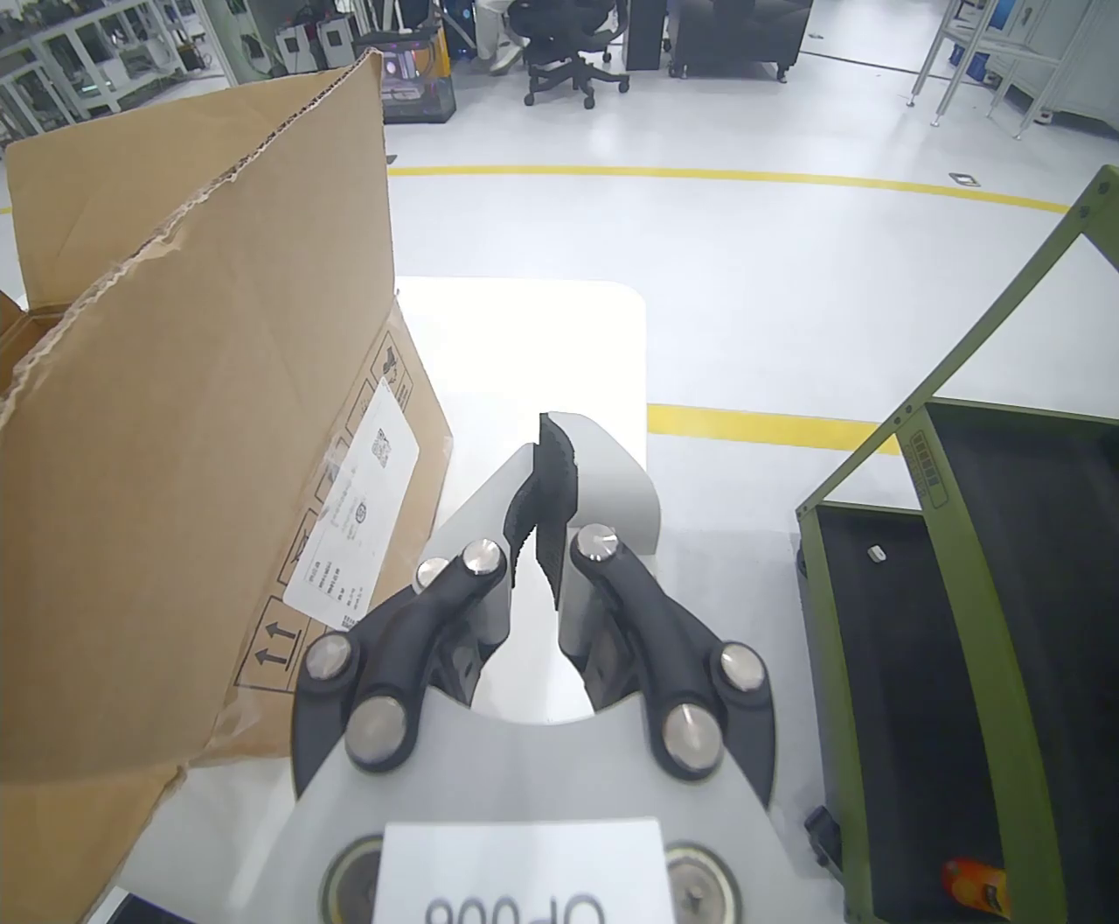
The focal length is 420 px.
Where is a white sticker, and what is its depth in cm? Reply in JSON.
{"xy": [332, 582], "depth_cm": 21.1}
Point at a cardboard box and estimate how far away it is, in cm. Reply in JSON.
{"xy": [211, 332], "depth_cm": 9.9}
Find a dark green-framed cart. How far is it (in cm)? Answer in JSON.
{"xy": [965, 646], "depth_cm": 42.8}
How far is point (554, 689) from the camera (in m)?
0.272
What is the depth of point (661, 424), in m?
1.130
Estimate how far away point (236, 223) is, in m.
0.098
